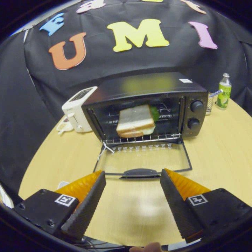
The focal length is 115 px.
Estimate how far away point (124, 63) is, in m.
0.56
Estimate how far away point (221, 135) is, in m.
0.32
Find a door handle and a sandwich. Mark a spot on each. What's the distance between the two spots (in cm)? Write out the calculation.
Door handle: at (140, 172), depth ≈ 27.4 cm
Sandwich: at (135, 121), depth ≈ 29.2 cm
Difference in the image plane ≈ 15.0 cm
Depth difference = 29.2 − 27.4 = 1.8 cm
Distance = √(difference in the image plane² + depth difference²) = √(15.0² + 1.8²) = 15.1 cm
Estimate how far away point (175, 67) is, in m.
0.55
